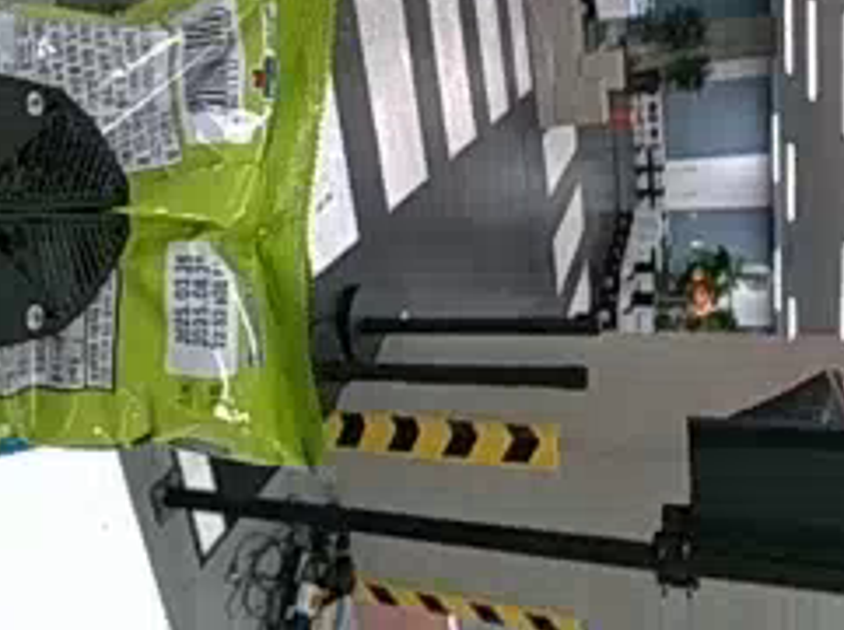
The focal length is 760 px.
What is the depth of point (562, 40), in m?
6.765
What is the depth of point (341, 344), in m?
2.745
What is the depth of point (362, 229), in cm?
298.0
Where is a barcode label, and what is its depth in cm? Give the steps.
Location: (201, 278)
Edge pixels: (204, 243), (204, 376)
Span in pixels = 376 - 243 = 133 px
Physical span ≈ 3.3 cm
Depth = focal length * physical span / span in pixels = 760 * 3.3 / 133 = 18.9 cm
